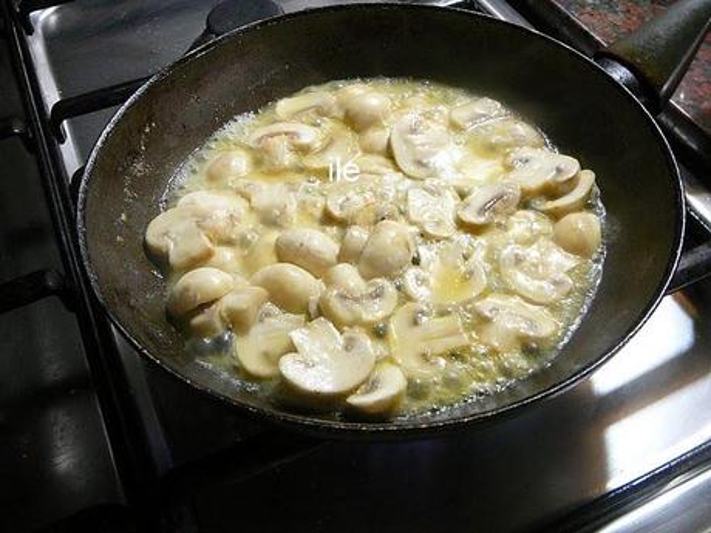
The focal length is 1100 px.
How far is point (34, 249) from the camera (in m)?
0.53
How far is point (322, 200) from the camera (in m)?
0.51
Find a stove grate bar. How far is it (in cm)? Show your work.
Position in the image: (90, 104)
Opposite edges: (50, 122), (149, 78)
Size in pixels = √((149 − 50)² + (122 − 78)²) = 108 px
True size ≈ 5.3 cm
Depth = focal length × true size ÷ size in pixels = 1100 × 5.3 ÷ 108 = 54.0 cm
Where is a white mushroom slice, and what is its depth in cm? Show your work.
Position in the image: (326, 360)
Opposite edges: (278, 365), (374, 357)
Size in pixels = √((374 − 278)² + (365 − 357)²) = 96 px
True size ≈ 3.8 cm
Depth = focal length × true size ÷ size in pixels = 1100 × 3.8 ÷ 96 = 43.5 cm
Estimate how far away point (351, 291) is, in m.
0.46
